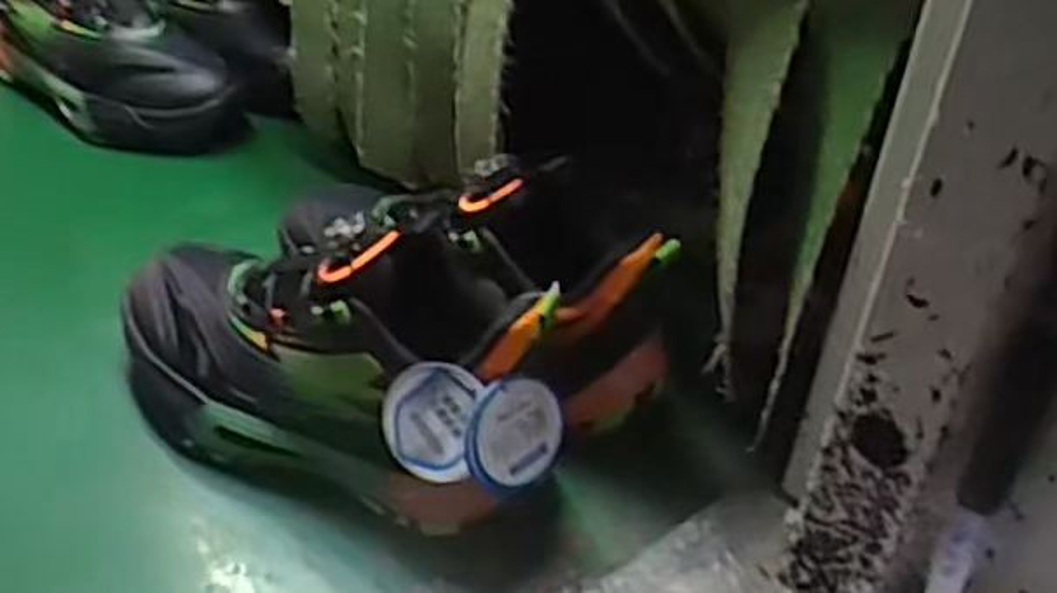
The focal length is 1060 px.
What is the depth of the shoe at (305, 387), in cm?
49.8
